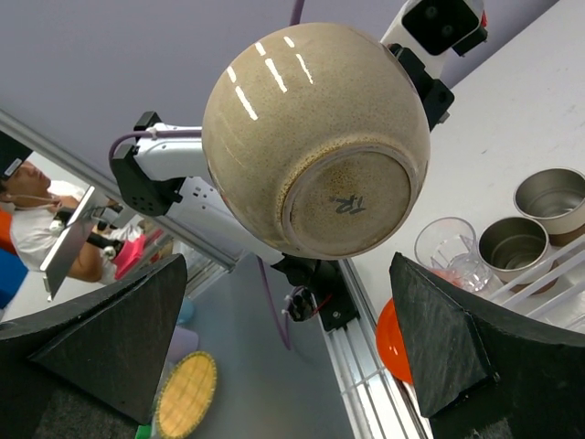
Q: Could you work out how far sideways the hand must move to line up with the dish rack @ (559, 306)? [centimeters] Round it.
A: right 32cm
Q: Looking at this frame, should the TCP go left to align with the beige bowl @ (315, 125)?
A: no
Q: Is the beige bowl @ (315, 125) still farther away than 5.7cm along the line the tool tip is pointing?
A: no
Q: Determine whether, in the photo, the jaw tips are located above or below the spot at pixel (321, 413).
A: above
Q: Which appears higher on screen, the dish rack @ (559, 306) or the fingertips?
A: the fingertips
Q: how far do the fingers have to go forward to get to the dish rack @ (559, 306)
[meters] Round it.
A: about 0.12m
